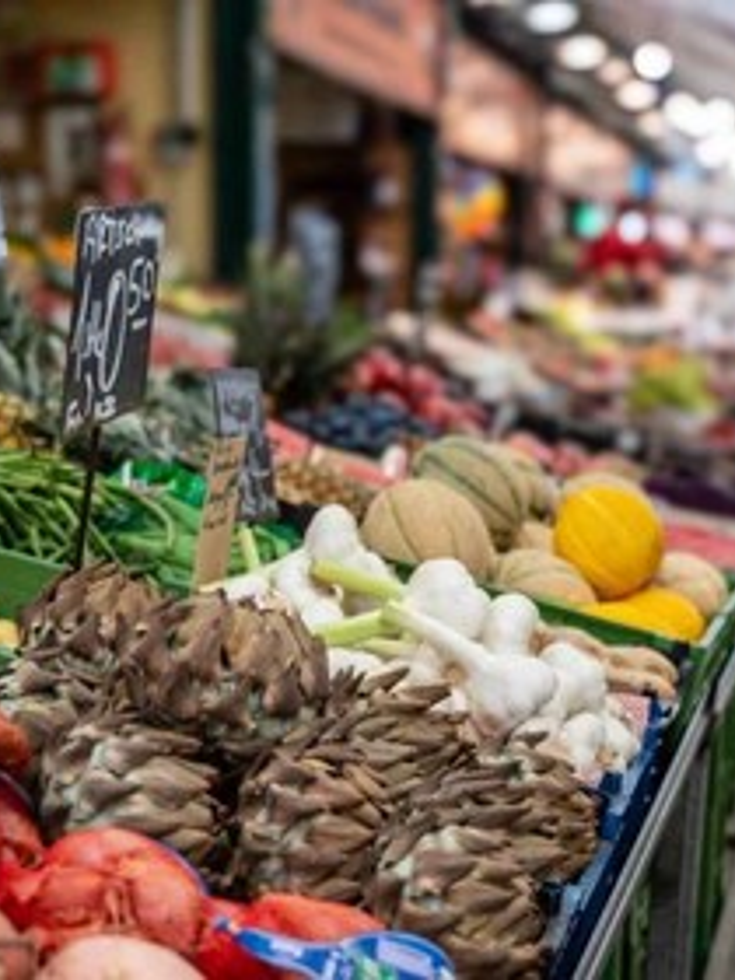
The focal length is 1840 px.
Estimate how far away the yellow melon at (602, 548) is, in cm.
426.2
